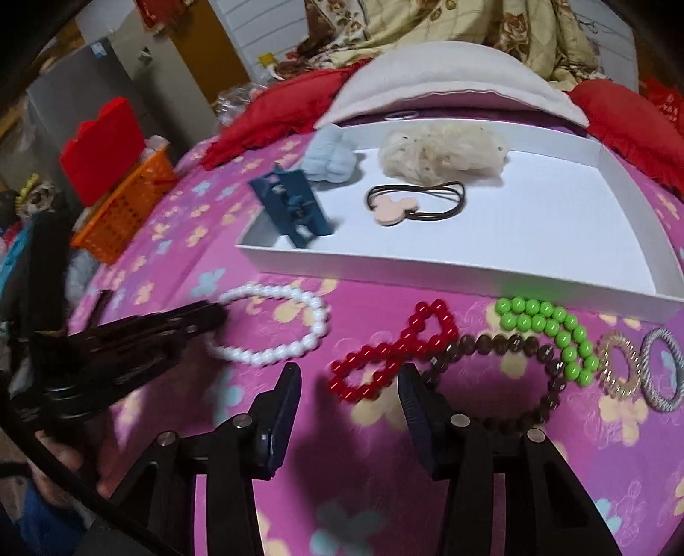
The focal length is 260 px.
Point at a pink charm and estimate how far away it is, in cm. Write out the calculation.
Position in the image: (388, 211)
Edge pixels: (372, 210), (416, 210)
Span in the image = 416 - 372 = 44 px
Actual span ≈ 3.3 cm
Distance = focal length · actual span / span in the image = 260 · 3.3 / 44 = 19.5 cm
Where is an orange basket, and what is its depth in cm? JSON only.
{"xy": [136, 190], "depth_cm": 39.3}
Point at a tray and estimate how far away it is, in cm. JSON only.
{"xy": [566, 230], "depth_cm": 13.9}
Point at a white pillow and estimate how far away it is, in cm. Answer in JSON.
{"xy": [409, 87], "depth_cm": 27.3}
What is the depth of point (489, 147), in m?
0.179
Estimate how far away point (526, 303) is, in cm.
12.0
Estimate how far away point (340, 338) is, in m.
0.154
